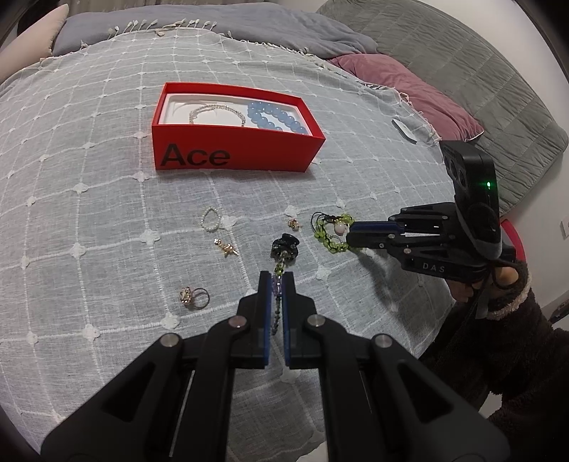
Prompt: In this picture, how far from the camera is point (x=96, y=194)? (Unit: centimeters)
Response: 15.8 centimeters

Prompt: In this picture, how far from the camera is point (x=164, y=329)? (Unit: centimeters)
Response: 13.1 centimeters

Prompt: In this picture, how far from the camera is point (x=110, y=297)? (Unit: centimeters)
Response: 12.6 centimeters

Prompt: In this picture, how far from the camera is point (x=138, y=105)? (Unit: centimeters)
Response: 23.5 centimeters

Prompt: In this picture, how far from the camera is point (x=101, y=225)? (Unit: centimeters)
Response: 14.7 centimeters

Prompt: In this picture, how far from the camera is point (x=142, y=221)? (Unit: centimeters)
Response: 16.5 centimeters

